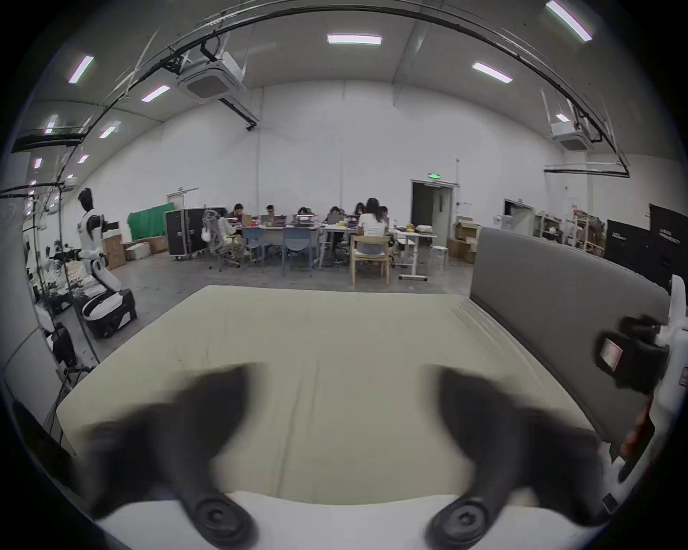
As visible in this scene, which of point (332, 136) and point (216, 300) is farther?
point (332, 136)

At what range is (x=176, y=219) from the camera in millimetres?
3764

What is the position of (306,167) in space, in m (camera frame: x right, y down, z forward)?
(-1.116, -3.197, 5.359)

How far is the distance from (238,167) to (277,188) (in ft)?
5.24

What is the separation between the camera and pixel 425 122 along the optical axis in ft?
15.88

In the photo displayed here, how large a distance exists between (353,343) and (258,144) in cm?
667.9

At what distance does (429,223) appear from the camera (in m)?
6.68

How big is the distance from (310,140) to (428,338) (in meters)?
6.19

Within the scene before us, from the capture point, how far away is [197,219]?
14.262 ft

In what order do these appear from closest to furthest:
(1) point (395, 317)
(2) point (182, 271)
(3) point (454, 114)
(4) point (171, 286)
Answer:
(1) point (395, 317)
(4) point (171, 286)
(2) point (182, 271)
(3) point (454, 114)

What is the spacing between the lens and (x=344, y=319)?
3.323 feet

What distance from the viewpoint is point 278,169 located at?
5370mm

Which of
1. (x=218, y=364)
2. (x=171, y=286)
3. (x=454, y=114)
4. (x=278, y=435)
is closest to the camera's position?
(x=278, y=435)

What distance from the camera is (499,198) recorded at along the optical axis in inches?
217.12

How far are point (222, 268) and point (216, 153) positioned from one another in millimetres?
4590

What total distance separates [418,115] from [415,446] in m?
7.31

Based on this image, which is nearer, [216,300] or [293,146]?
[216,300]

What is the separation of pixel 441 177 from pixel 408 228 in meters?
3.71

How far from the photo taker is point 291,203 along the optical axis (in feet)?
18.67

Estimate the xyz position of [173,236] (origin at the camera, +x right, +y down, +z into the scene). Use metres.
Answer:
(-4.263, -1.000, 3.874)

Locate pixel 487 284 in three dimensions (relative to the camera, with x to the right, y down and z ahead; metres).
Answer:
(0.902, 0.056, 1.081)

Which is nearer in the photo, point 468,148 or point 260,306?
point 260,306

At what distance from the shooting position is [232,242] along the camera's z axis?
349.2 centimetres
